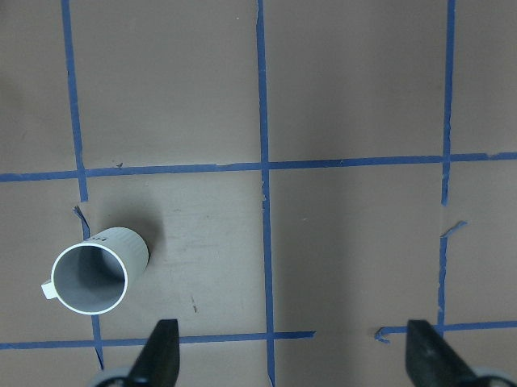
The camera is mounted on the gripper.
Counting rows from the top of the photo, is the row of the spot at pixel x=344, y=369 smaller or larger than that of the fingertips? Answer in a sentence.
The row number is larger for the spot at pixel x=344, y=369.

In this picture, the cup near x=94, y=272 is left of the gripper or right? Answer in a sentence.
The cup near x=94, y=272 is positioned to the gripper's left.

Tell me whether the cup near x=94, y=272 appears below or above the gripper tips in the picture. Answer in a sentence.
In the picture, the cup near x=94, y=272 is above the gripper tips.

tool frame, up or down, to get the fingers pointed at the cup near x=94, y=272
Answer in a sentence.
In the tool frame, the vertical direction toward the cup near x=94, y=272 is down.

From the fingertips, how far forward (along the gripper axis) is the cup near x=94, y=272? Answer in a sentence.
The remaining forward travel before the fingers are even with the cup near x=94, y=272 is 31.4cm.

